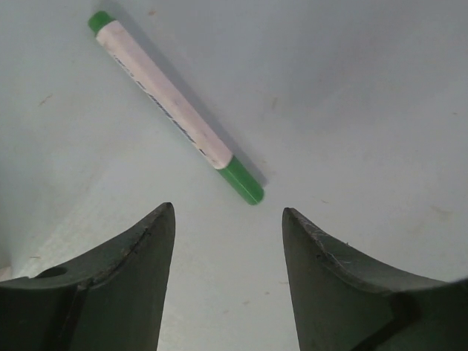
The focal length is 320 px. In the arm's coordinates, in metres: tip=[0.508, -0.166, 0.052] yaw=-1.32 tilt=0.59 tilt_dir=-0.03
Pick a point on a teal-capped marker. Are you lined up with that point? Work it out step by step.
Teal-capped marker: at (115, 39)
Going straight down, the gripper lands at: (214, 189)
Offset right in the picture ≈ -0.046 m
Offset up in the picture ≈ 0.079 m
Picture right, in the arm's axes = (cos(yaw), sin(yaw)) = (cos(-1.32), sin(-1.32)) = (0.248, -0.969)
Picture up, in the arm's axes = (-sin(yaw), cos(yaw)) = (0.969, 0.248)
Move = offset right × picture right + offset up × picture up = -0.046 × (0.248, -0.969) + 0.079 × (0.969, 0.248) = (0.065, 0.064) m
Goal = tip + move = (0.508, -0.166) + (0.065, 0.064) = (0.573, -0.102) m
Length of the move = √(0.065² + 0.064²) = 0.091 m
Lined up (within 0.02 m)? 0.091 ≥ 0.02, so no
